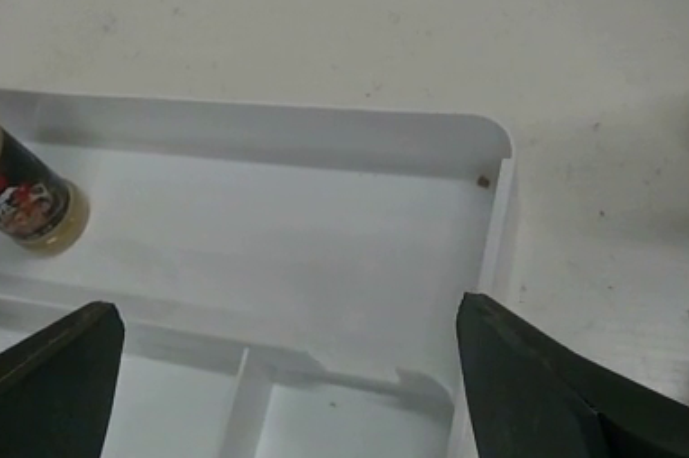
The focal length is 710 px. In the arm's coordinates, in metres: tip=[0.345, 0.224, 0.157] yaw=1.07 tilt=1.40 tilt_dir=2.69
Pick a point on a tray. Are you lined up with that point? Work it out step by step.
Tray: at (285, 256)
Spot straight below the gripper: (404, 446)
Gap right in the image ≈ -0.046 m
Gap up in the image ≈ 0.083 m
Image right, in the arm's axes = (cos(yaw), sin(yaw)) = (cos(1.07), sin(1.07)) = (0.480, 0.877)
Image up, in the arm's axes = (-sin(yaw), cos(yaw)) = (-0.877, 0.480)
Move = gap right × image right + gap up × image up = -0.046 × (0.480, 0.877) + 0.083 × (-0.877, 0.480) = (-0.095, -0.001) m
New position = tip + move = (0.345, 0.224) + (-0.095, -0.001) = (0.250, 0.223) m
Distance to move = √((-0.095)² + (-0.001)²) = 0.095 m
Lined up (within 0.02 m)? 0.095 ≥ 0.02, so no
